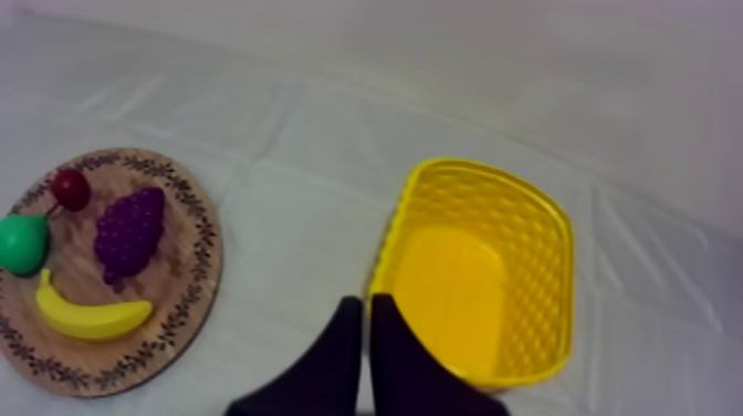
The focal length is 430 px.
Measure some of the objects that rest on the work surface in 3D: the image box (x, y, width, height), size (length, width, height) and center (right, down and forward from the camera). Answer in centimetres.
1. yellow plastic basket: [369, 159, 204, 230]; [21.9, 18.4, 9.9]; [9.6, 7.5, 40.7] cm

